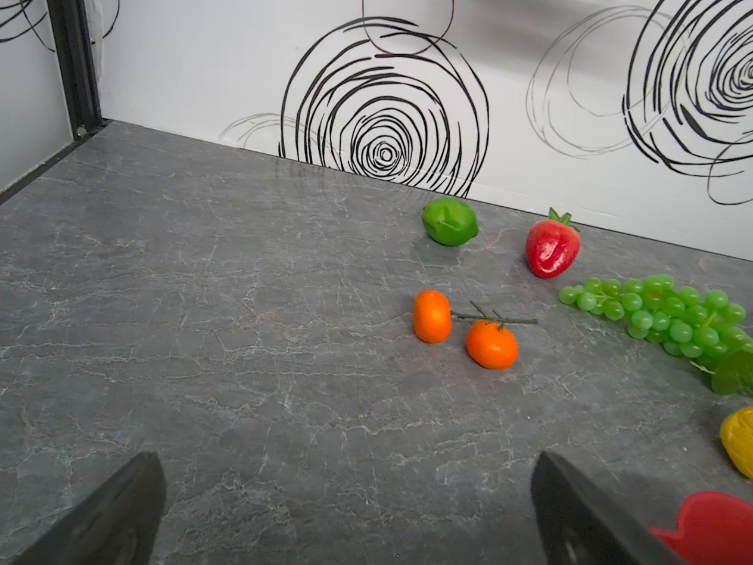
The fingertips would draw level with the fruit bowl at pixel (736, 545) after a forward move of 7.2 centimetres.
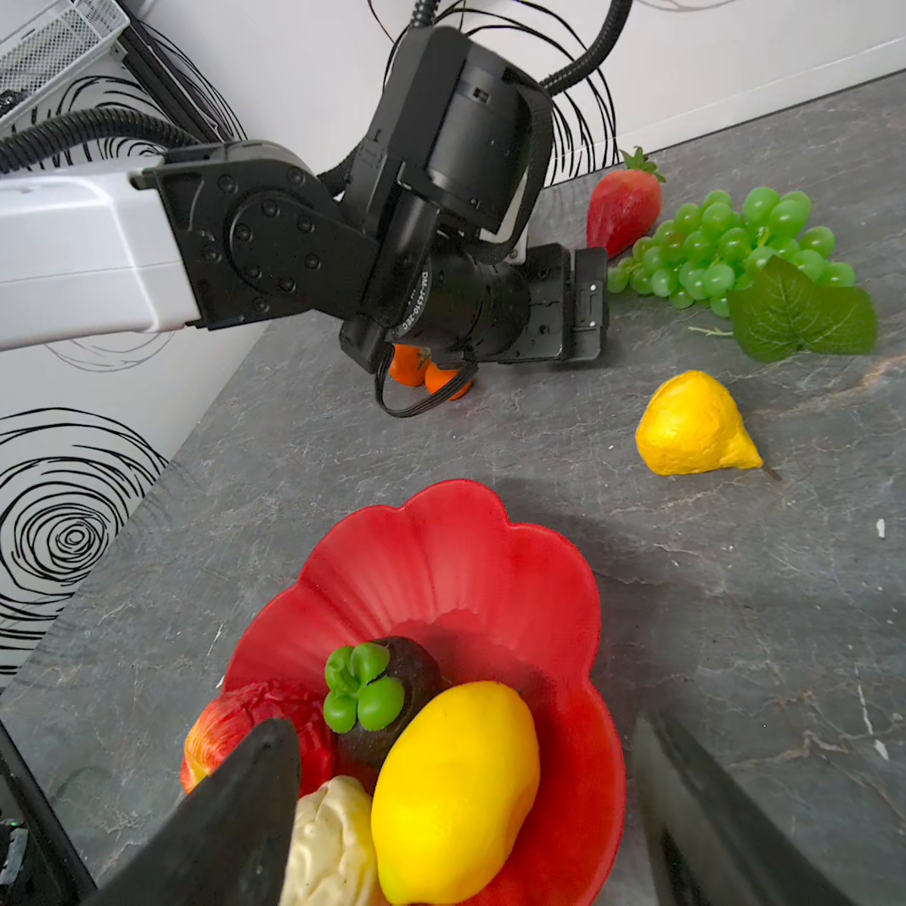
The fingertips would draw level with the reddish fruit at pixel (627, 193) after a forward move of 40.0 centimetres.
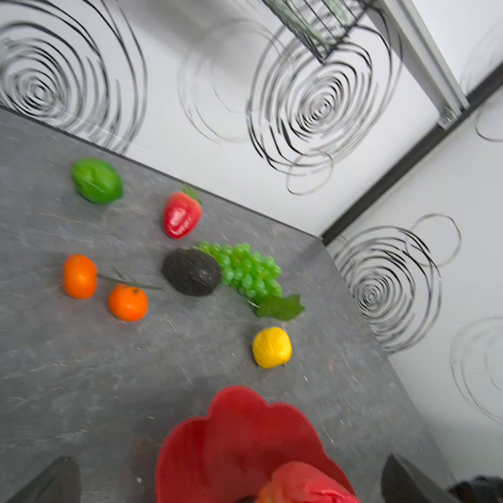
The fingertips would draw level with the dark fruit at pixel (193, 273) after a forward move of 32.3 centimetres.
